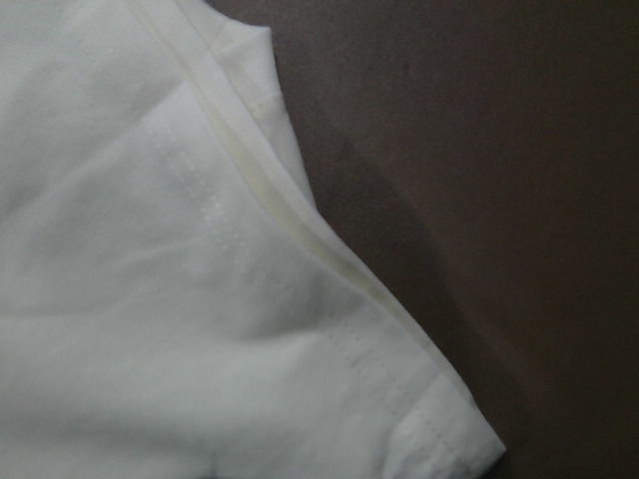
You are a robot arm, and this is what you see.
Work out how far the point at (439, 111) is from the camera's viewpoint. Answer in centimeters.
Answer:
15.1 centimeters
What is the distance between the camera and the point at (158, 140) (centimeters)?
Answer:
14.8 centimeters
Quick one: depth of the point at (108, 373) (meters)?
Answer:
0.142 meters
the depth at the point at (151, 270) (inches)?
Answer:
5.7 inches
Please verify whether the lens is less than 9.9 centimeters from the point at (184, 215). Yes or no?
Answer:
No
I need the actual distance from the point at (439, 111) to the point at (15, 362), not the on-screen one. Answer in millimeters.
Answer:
154 millimeters
